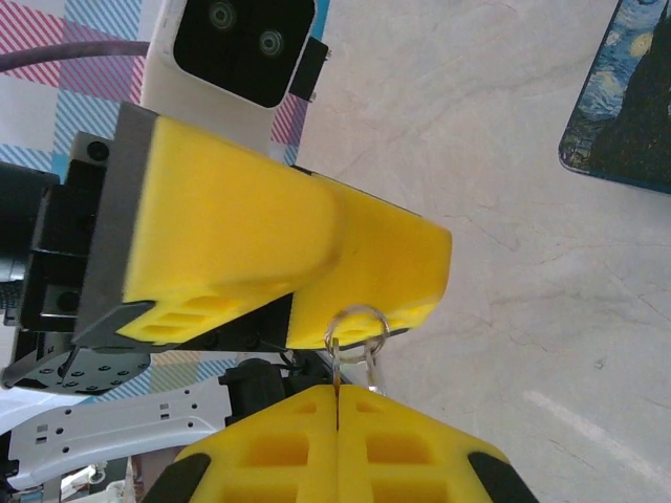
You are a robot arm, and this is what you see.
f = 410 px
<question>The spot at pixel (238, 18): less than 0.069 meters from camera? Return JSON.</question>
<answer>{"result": false}</answer>
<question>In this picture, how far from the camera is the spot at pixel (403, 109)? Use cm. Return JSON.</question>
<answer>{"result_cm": 47.2}</answer>
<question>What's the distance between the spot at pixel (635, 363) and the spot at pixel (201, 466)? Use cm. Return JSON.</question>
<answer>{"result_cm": 30.2}</answer>
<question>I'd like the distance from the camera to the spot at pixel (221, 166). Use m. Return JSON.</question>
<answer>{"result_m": 0.069}</answer>
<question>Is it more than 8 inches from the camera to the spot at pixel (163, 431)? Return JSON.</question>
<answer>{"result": true}</answer>
